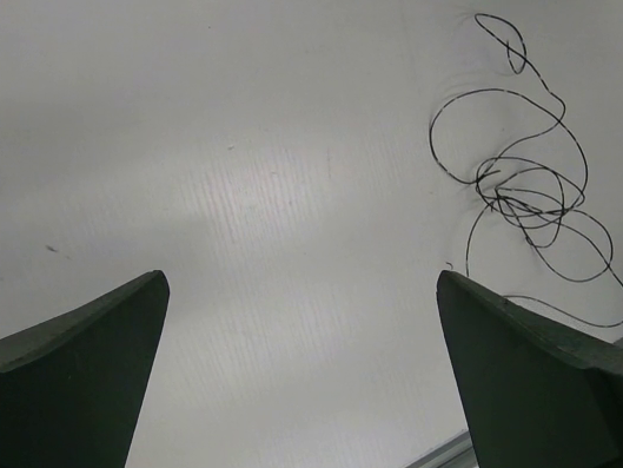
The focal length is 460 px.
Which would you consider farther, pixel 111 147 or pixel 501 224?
pixel 501 224

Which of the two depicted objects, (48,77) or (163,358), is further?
(163,358)

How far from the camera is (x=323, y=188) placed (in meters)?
0.36

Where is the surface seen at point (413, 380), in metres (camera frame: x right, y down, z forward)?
(0.087, 0.128, 0.412)

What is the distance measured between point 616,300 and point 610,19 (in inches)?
11.44

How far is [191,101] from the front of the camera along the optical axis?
32.0cm

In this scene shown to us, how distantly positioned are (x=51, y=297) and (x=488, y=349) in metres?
0.28

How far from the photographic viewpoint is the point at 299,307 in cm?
36.3

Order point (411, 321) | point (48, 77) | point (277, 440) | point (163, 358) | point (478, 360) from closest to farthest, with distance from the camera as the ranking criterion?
point (478, 360) → point (48, 77) → point (163, 358) → point (277, 440) → point (411, 321)

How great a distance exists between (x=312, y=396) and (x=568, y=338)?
30.6 centimetres

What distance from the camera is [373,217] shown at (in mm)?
384

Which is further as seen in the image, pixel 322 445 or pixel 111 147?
pixel 322 445

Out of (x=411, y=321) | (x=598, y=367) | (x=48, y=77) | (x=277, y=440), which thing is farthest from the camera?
(x=411, y=321)

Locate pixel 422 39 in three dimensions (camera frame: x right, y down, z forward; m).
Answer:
(0.091, -0.163, 0.392)

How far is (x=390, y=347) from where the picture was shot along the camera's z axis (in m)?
0.40

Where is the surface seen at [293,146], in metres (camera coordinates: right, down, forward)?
(-0.016, -0.066, 0.353)

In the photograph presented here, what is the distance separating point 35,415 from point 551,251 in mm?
481

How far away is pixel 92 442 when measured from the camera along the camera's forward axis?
10.0cm

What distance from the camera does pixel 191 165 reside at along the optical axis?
0.32 meters

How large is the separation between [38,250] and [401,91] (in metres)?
0.29

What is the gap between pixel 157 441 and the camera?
0.33 meters

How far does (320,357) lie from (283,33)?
250mm

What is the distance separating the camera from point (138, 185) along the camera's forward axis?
0.31 meters
